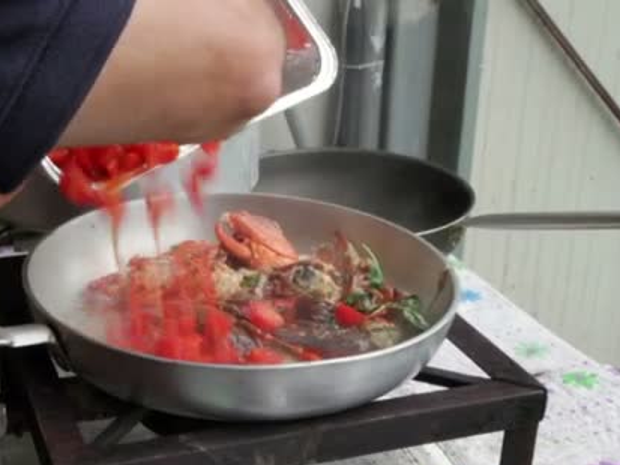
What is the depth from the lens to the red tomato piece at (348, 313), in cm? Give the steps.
Edges: (334, 308), (364, 323)
Real span parallel to the image plane ≈ 3.0 cm
Apparent span = √((364 - 334)² + (323 - 308)²) = 34 px
Focal length ≈ 920 px
Depth = focal length · real span / apparent span = 920 · 3.0 / 34 = 81.2 cm
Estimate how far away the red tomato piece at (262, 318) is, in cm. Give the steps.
Edges: (246, 316), (282, 316)
Real span parallel to the image plane ≈ 3.2 cm
Apparent span = 282 - 246 = 36 px
Depth = focal length · real span / apparent span = 920 · 3.2 / 36 = 81.8 cm
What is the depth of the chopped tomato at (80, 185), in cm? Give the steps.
Edges: (63, 169), (98, 205)
Real span parallel to the image plane ≈ 4.8 cm
Apparent span = √((98 - 63)² + (205 - 169)²) = 50 px
Depth = focal length · real span / apparent span = 920 · 4.8 / 50 = 88.3 cm
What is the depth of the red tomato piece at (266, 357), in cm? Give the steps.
Edges: (245, 357), (283, 357)
Real span parallel to the image plane ≈ 3.0 cm
Apparent span = 283 - 245 = 38 px
Depth = focal length · real span / apparent span = 920 · 3.0 / 38 = 72.6 cm
